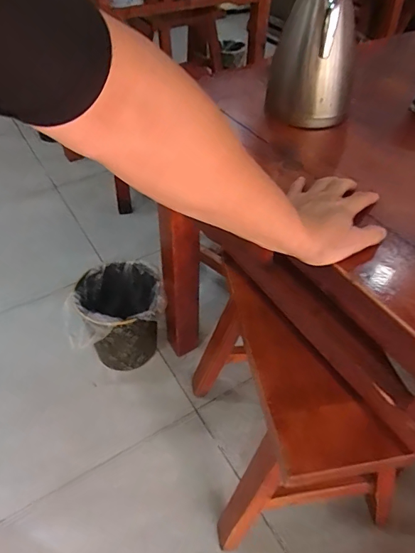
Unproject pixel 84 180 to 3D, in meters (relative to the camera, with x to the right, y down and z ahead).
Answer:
(-0.536, -0.417, 1.859)

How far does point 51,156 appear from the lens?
2.02 m

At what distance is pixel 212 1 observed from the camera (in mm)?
2015

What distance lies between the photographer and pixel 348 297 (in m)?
0.48

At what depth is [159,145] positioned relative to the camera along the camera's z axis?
32.7cm

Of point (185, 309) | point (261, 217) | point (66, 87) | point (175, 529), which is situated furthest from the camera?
point (185, 309)

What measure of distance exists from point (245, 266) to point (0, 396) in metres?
0.87

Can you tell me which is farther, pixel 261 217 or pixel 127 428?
pixel 127 428

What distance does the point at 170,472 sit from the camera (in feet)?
3.46

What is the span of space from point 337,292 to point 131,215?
130.5 centimetres

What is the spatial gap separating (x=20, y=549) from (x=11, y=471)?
17.4 centimetres

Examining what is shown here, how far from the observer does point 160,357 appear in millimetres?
1259

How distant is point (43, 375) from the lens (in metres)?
1.22

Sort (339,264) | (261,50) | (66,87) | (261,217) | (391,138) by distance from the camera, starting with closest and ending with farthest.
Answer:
(66,87)
(261,217)
(339,264)
(391,138)
(261,50)

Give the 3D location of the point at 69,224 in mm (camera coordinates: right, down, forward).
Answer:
(-550, -207, 1719)

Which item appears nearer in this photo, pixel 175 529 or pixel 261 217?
pixel 261 217

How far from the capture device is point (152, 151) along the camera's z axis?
0.33 meters

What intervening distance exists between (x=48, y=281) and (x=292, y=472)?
1.20 metres

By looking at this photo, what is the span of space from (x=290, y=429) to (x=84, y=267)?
3.669 feet

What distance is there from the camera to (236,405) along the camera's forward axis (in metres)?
1.16

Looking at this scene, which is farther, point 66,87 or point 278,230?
point 278,230

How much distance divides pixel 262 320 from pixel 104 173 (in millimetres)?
1243

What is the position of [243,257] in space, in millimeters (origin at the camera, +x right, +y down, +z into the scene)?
(56, -30, 677)
